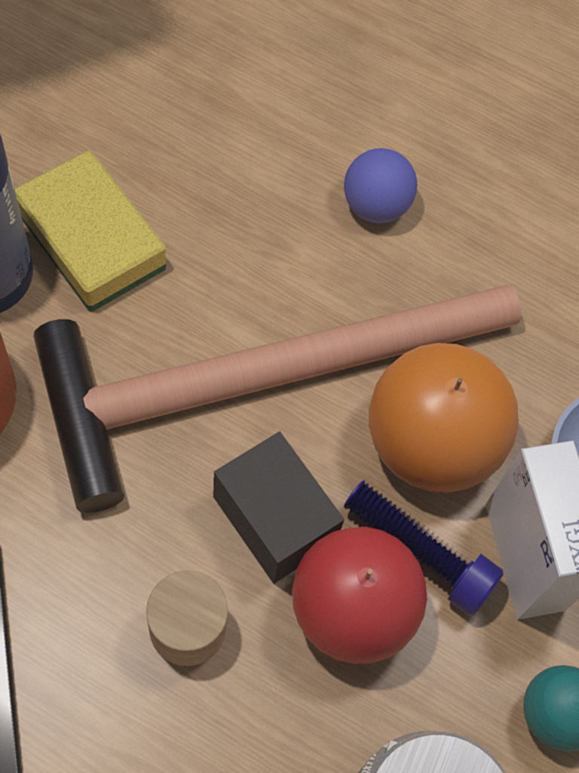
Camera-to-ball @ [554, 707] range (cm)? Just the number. 58.9
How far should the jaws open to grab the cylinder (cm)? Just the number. 4.0
